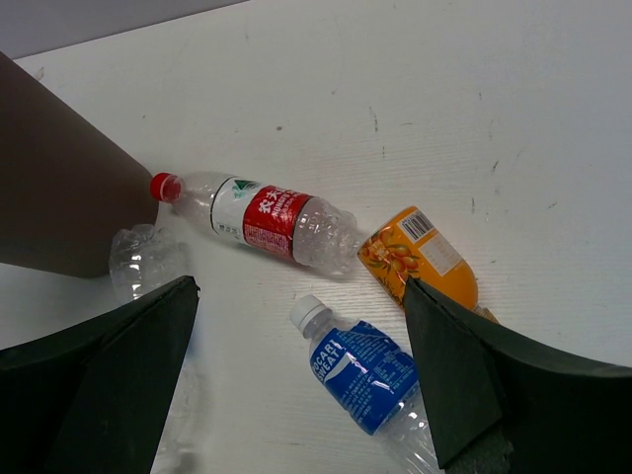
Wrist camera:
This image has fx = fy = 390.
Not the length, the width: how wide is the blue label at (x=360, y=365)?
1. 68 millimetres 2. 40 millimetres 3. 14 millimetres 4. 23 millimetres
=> 1
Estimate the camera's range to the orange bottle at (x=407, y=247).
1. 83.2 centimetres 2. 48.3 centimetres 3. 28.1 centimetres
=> 3
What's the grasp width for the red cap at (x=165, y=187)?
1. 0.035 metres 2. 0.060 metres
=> 1
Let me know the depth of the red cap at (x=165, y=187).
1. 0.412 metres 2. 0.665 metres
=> 1
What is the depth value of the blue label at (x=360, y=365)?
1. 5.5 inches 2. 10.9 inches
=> 2
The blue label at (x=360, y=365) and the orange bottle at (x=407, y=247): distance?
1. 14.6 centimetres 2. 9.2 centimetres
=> 2
